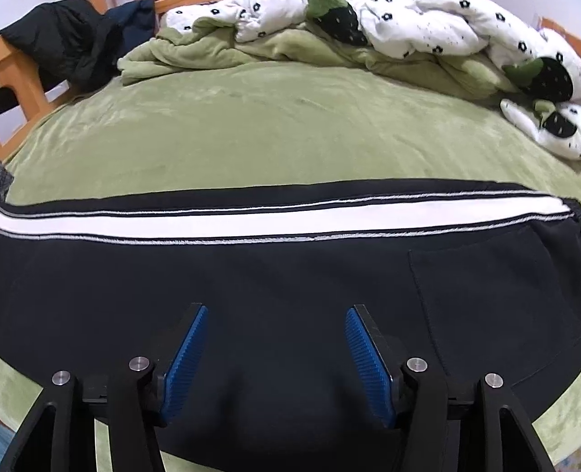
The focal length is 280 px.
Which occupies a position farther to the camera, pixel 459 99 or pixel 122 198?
pixel 459 99

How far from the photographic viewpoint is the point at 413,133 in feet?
1.35

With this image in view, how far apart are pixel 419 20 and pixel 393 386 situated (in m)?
0.69

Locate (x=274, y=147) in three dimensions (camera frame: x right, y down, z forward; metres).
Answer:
(-0.022, -0.124, 0.380)

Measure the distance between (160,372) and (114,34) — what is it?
1.14 m

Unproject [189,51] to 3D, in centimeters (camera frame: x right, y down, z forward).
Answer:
(-27.6, -52.2, 62.5)

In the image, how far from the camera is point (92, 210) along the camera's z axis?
289 millimetres

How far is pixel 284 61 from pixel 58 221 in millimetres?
650

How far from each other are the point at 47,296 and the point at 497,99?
0.93 m

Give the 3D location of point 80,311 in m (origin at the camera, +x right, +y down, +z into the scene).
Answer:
(-0.203, 0.073, 0.208)

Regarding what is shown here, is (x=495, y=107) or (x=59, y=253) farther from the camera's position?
(x=495, y=107)

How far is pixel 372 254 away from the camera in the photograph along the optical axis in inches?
9.55

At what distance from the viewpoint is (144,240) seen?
262 millimetres

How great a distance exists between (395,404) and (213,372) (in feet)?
0.49

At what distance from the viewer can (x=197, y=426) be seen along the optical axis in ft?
0.50

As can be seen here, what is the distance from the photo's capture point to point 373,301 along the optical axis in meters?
0.21

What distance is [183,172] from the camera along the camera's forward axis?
1.159 feet

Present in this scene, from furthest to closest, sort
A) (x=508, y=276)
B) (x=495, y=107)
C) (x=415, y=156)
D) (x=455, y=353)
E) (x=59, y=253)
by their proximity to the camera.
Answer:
(x=495, y=107) > (x=415, y=156) > (x=59, y=253) > (x=508, y=276) > (x=455, y=353)

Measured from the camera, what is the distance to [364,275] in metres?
0.23

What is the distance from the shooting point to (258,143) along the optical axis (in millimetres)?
388

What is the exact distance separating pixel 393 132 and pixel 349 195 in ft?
0.69

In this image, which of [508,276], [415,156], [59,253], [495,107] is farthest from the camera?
[495,107]

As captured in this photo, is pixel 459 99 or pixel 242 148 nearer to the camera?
pixel 242 148
